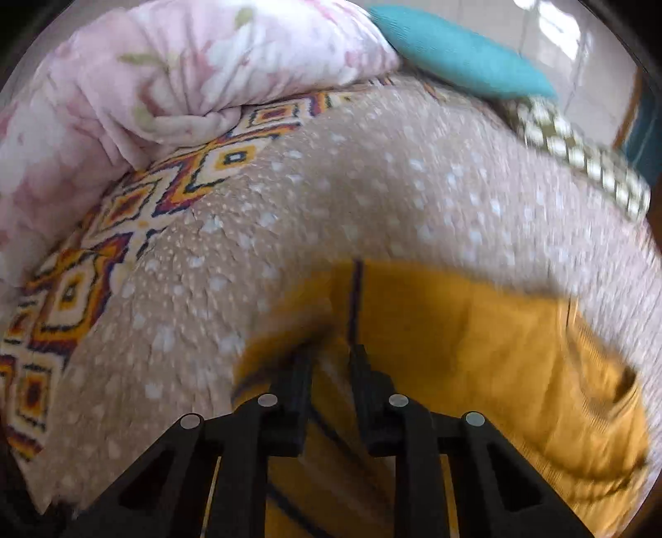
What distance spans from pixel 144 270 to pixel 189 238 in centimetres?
4.6

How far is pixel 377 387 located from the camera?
0.084 meters

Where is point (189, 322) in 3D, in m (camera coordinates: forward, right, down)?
(0.145, -0.088, 0.025)

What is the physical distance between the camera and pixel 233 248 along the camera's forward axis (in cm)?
17.5

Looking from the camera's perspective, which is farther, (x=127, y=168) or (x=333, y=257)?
(x=127, y=168)

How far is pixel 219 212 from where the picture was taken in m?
0.194

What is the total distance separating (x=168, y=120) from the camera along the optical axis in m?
0.196

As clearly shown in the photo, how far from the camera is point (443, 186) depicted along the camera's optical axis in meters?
0.220

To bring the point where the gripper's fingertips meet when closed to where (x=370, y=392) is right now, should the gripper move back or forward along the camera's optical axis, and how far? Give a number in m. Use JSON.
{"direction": "back", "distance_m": 0.047}

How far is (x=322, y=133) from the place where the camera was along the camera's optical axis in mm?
267

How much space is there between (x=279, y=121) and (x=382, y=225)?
24.8cm

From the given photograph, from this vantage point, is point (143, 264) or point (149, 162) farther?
point (149, 162)

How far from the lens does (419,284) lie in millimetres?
144

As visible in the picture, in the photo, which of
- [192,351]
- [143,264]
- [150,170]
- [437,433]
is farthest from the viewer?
[150,170]

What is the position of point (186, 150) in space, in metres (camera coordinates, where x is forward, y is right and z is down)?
(0.271, -0.190, -0.180)

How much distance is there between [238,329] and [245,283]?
0.032 meters

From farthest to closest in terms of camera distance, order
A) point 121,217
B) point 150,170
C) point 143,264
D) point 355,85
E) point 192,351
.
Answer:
point 355,85, point 150,170, point 121,217, point 143,264, point 192,351

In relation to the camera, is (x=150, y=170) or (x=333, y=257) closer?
(x=333, y=257)

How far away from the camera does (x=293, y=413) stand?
2.85 inches

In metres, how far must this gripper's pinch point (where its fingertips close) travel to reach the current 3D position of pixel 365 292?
0.040

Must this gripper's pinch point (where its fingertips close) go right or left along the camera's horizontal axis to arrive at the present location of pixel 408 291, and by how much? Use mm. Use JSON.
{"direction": "right", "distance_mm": 46}

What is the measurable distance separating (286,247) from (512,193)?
26.5cm

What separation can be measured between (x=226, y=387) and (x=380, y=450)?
9.8 cm

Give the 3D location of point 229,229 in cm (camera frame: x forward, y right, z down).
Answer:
(18.4, -7.6, -4.2)

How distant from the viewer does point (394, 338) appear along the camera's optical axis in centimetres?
13.1

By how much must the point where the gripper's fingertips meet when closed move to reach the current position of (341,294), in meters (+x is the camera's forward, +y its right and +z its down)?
(0.013, 0.007, -0.030)

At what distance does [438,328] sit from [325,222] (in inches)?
4.43
